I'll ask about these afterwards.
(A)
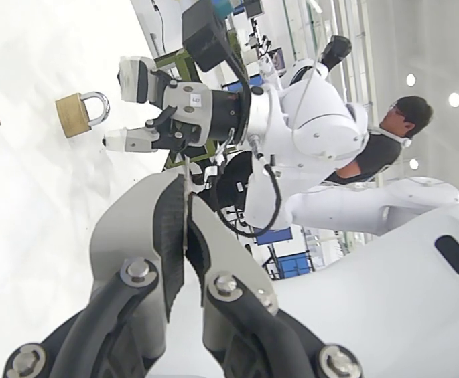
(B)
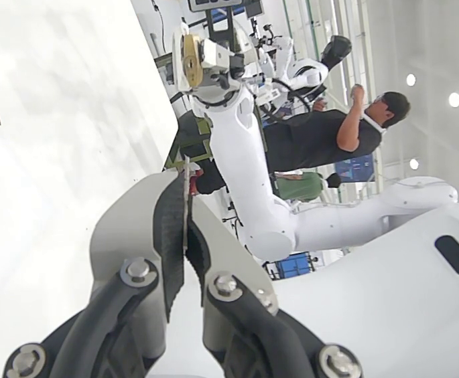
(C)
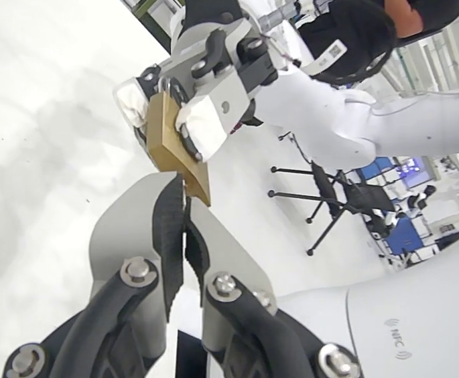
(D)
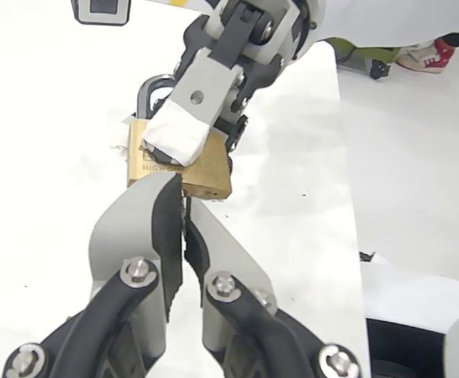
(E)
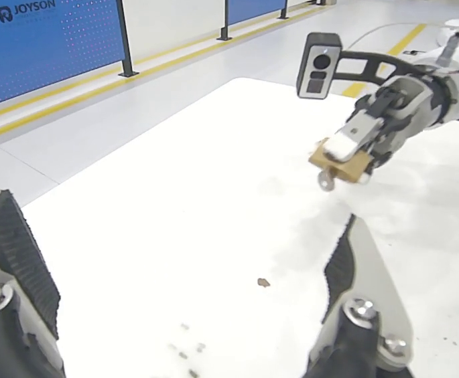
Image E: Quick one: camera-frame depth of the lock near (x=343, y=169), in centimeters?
Roughly 28 centimetres from the viewpoint.
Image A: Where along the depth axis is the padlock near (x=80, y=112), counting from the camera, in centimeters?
I'd say 35 centimetres.
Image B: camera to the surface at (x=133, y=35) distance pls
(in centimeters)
It's about 68 centimetres away.
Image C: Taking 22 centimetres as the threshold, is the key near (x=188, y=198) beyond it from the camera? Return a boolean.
False
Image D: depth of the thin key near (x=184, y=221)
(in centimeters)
Around 12 centimetres.
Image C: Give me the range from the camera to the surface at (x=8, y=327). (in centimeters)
Its depth is about 19 centimetres.
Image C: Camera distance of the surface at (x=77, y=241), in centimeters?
Its depth is about 27 centimetres.
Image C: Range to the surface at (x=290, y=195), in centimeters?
It's 287 centimetres away.
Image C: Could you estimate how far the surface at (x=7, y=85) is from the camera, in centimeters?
Close to 28 centimetres.
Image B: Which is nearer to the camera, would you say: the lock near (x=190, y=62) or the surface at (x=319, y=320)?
The lock near (x=190, y=62) is nearer the lens.
